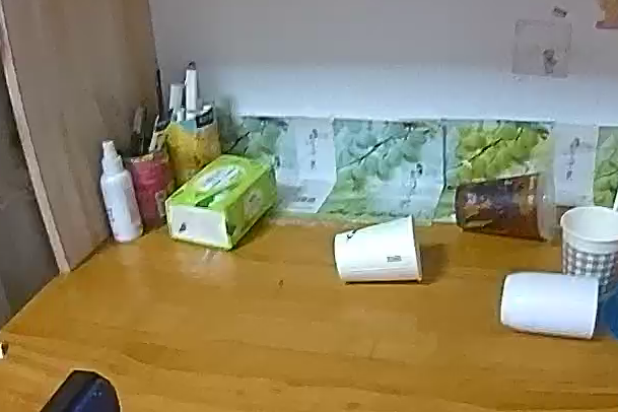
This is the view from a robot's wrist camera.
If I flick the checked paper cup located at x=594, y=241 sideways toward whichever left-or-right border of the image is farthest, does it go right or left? left
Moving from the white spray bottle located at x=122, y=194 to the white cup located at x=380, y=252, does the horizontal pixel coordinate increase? yes
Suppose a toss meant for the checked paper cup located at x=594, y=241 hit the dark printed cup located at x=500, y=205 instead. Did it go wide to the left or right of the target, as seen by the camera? left
